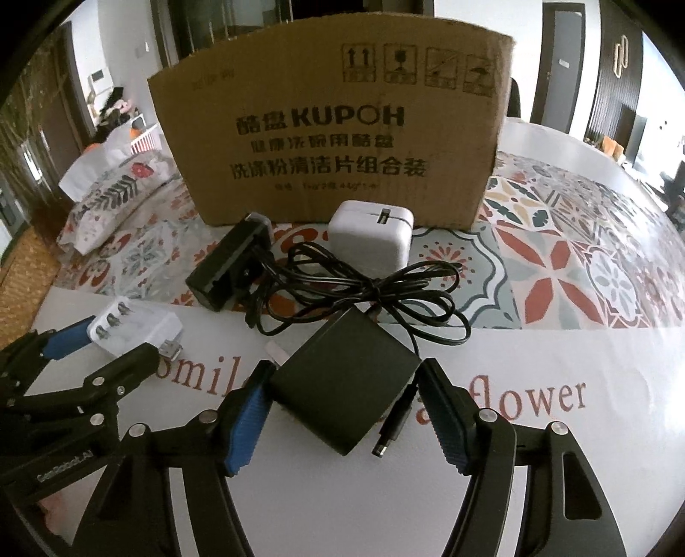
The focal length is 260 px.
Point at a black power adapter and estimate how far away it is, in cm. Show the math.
Location: (338, 384)
Edge pixels: (305, 343), (385, 411)
Size in pixels = √((385 − 305)² + (411 − 343)²) = 105 px
True size ≈ 4.0 cm
Distance from the camera = focal length × true size ÷ size in pixels = 260 × 4.0 ÷ 105 = 9.9 cm
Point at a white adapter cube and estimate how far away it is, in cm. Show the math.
Location: (369, 236)
Edge pixels: (328, 233), (410, 246)
Size in pixels = √((410 − 328)² + (246 − 233)²) = 83 px
True size ≈ 4.2 cm
Distance from the camera = focal length × true size ÷ size in pixels = 260 × 4.2 ÷ 83 = 13.2 cm
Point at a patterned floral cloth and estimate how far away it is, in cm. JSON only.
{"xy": [557, 250], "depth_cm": 17.1}
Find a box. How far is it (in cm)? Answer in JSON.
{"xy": [284, 122], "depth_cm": 12.9}
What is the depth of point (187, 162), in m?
0.153
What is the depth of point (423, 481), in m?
0.094
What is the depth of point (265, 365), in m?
0.104
